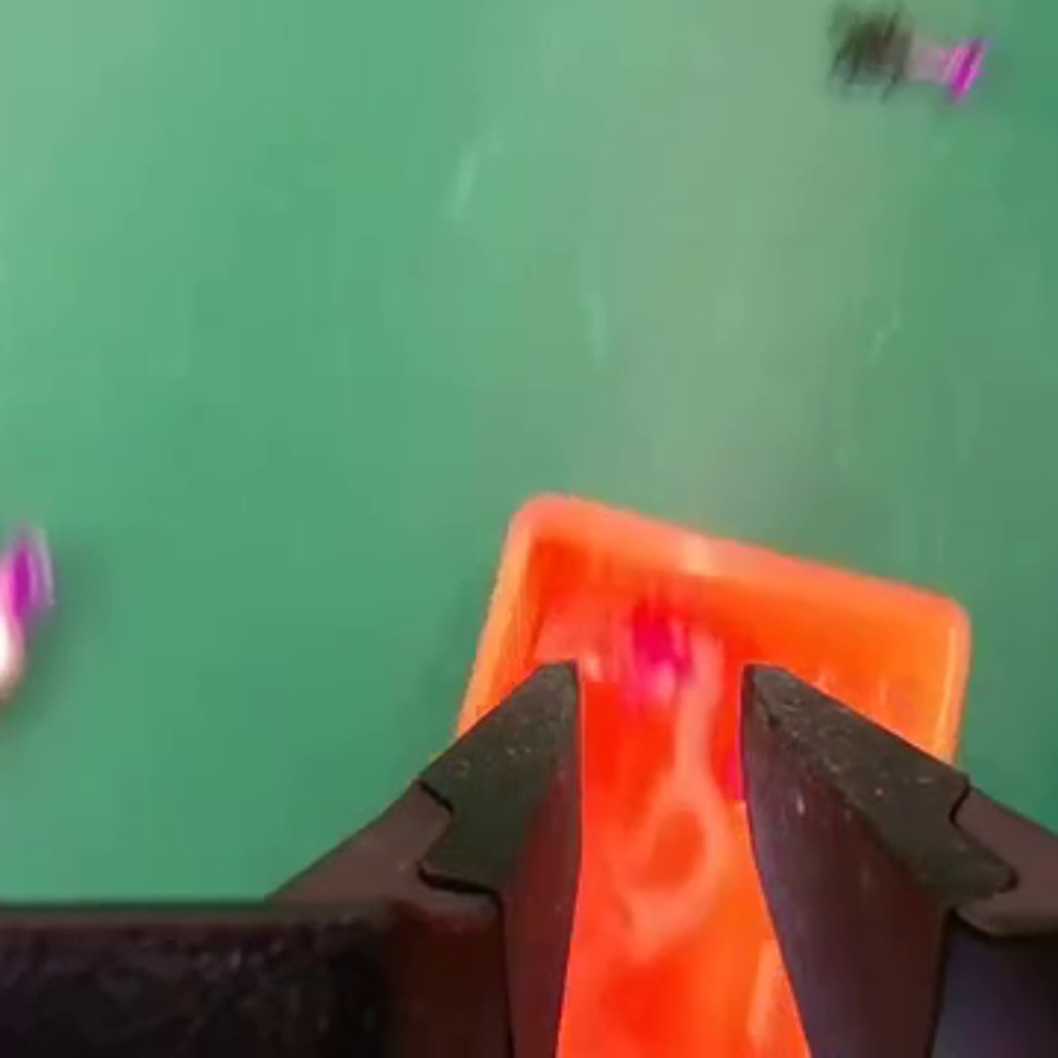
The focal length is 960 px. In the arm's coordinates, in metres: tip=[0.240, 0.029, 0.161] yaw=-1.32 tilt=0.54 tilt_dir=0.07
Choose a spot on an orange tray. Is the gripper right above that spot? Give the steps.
Orange tray: pixel (865, 662)
Spot straight below the gripper: (554, 708)
Error right in the picture ≈ 0.083 m
Error up in the picture ≈ 0.012 m
Picture right, in the arm's axes = (cos(yaw), sin(yaw)) = (cos(-1.32), sin(-1.32)) = (0.248, -0.969)
Picture up, in the arm's axes = (-sin(yaw), cos(yaw)) = (0.969, 0.248)
Move = error right × picture right + error up × picture up = 0.083 × (0.248, -0.969) + 0.012 × (0.969, 0.248) = (0.032, -0.077) m
Goal = tip + move = (0.240, 0.029) + (0.032, -0.077) = (0.272, -0.048) m
Length of the move = √(0.032² + (-0.077)²) = 0.083 m
Lined up (within 0.02 m)? 0.083 ≥ 0.02, so no
